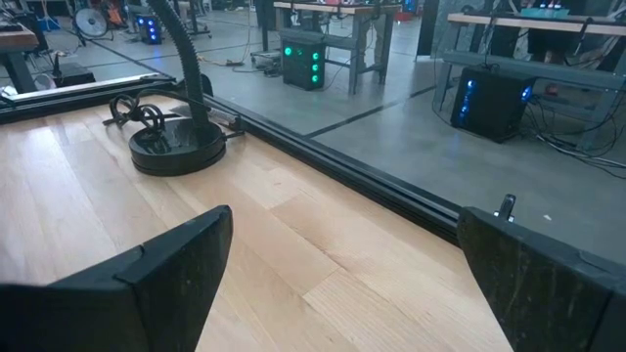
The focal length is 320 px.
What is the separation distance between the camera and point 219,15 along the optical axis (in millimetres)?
4950

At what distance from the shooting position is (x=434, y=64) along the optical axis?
170.06 inches

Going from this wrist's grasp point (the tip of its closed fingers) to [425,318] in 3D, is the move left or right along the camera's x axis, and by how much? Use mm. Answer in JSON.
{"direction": "right", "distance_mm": 77}

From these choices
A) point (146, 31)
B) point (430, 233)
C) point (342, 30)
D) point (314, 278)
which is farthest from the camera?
point (146, 31)

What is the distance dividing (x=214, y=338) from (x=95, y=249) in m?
0.16

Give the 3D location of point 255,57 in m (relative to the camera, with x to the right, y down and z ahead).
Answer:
(-0.765, -1.615, 4.260)

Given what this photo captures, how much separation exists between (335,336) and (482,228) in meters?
0.17

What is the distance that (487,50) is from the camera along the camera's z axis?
2240mm

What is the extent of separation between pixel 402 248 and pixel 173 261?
26.6 cm

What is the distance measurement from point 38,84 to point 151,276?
2.86m

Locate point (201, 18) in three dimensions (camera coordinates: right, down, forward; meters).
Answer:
(-1.735, -2.474, 4.898)

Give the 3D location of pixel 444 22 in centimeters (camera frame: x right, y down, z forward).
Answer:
(123.4, -144.3, 294.5)

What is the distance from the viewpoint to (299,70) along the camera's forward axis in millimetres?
3438

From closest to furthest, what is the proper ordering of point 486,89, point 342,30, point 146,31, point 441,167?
1. point 441,167
2. point 486,89
3. point 342,30
4. point 146,31

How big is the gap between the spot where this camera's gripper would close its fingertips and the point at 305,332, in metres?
0.16

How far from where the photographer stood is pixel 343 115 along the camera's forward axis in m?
2.80

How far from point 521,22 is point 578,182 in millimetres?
1096

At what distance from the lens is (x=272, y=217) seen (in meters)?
0.35

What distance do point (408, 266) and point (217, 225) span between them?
0.23 meters

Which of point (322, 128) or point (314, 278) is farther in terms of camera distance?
point (322, 128)

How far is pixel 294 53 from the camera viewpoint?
11.097 feet

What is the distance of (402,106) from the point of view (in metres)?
3.03

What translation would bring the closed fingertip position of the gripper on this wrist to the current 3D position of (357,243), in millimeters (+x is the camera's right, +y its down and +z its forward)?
(34, 47, 204)

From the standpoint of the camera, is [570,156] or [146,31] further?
[146,31]

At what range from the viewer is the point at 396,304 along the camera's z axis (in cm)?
25.3

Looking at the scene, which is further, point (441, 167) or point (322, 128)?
point (322, 128)

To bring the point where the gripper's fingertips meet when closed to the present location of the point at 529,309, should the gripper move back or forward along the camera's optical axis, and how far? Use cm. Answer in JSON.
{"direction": "back", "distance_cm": 3.4}
